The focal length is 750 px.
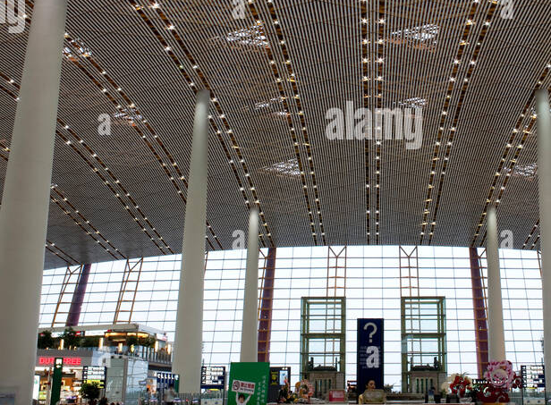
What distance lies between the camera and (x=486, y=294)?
48.6 meters

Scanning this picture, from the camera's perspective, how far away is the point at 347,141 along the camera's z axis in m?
33.9

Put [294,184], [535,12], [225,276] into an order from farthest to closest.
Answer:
[225,276], [294,184], [535,12]

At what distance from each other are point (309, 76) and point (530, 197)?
1717 cm

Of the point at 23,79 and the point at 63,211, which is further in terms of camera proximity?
the point at 63,211

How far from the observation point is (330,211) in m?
43.8

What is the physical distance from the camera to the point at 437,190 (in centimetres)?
3965

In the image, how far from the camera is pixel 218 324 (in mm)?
49055

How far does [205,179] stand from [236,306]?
74.6 feet

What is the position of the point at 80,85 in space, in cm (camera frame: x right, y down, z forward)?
(-715, -439, 2892)

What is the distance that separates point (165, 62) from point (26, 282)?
1338 centimetres

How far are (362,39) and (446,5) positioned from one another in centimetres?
355

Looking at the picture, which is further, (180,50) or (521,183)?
(521,183)

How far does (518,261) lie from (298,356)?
52.5ft

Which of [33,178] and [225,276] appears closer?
[33,178]

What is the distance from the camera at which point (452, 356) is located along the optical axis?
47.4 metres

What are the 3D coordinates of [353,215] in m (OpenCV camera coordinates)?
(4.69, 0.74, 44.48)

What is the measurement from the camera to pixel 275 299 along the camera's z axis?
5035cm

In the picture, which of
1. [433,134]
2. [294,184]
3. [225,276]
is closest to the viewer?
[433,134]

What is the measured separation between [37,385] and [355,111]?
15780mm

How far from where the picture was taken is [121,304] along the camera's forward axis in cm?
5229

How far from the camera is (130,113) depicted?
31.4 m

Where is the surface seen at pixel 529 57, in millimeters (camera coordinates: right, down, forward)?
(9075, -5175, 25705)
